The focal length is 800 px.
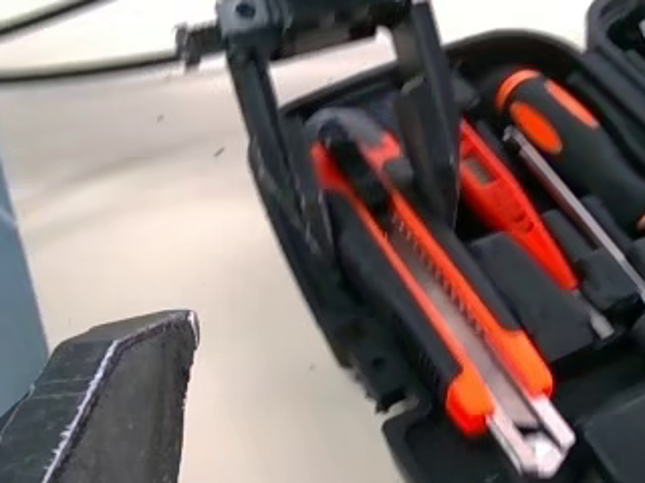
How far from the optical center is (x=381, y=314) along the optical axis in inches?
9.58

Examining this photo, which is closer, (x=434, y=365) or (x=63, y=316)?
(x=434, y=365)

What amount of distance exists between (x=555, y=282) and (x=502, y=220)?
0.104 ft

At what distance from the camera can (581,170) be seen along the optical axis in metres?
0.28

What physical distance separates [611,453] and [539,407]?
0.91 inches

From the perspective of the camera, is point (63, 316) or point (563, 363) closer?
point (563, 363)

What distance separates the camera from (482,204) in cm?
27.5

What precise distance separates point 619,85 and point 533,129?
1.44 inches

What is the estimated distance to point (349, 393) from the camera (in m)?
0.26

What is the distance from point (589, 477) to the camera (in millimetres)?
209

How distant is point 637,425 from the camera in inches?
8.34

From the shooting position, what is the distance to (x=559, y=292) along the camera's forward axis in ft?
0.80

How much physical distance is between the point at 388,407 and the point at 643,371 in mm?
79

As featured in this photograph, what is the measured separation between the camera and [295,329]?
0.28m

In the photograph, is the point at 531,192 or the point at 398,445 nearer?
the point at 398,445

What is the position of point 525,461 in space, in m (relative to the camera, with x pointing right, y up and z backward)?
(0.054, -0.058, -0.205)

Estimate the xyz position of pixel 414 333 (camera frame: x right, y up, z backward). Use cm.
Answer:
(2.7, -2.6, -23.0)
